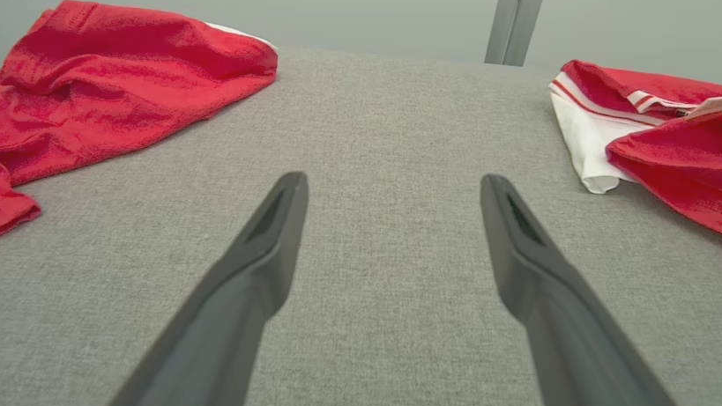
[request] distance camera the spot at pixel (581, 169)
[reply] About 29.0 centimetres.
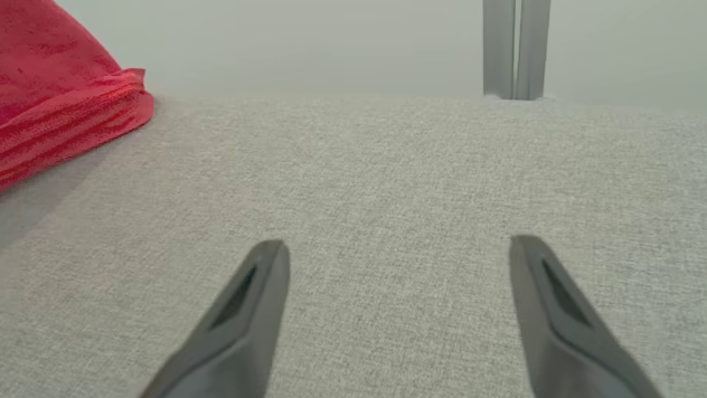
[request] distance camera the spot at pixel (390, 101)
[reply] About 41.5 centimetres.
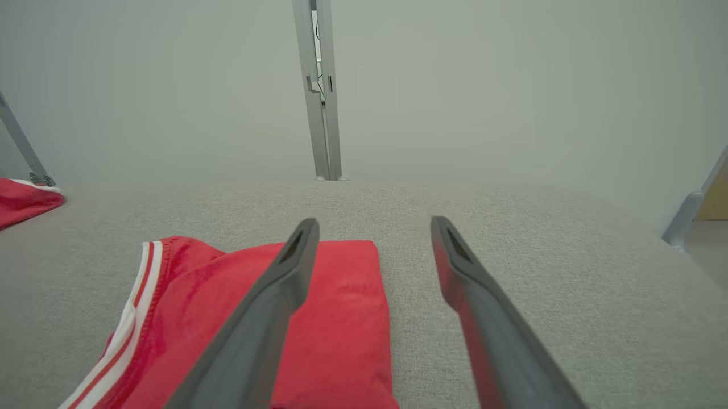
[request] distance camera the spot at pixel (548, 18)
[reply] About 56.2 centimetres.
